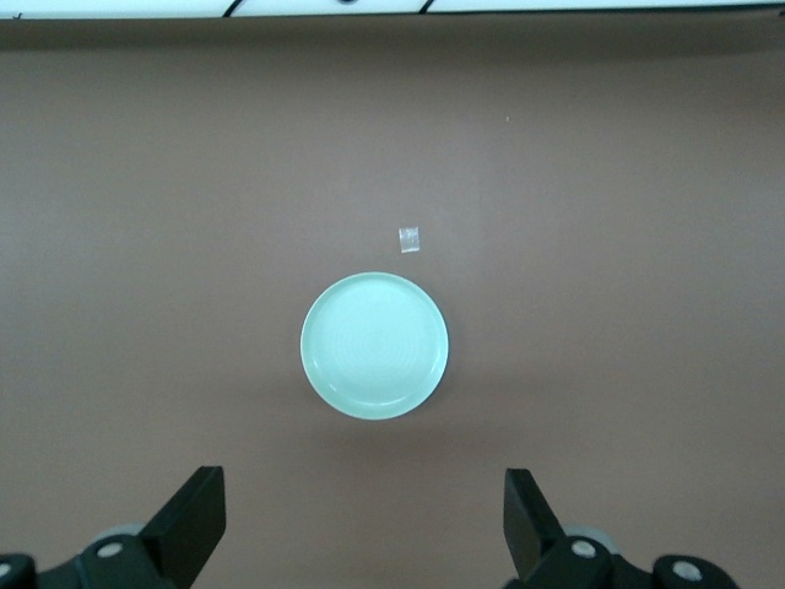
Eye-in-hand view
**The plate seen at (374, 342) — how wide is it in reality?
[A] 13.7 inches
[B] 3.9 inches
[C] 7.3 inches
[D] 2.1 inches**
C

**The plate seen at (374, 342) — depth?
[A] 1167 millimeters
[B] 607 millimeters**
B

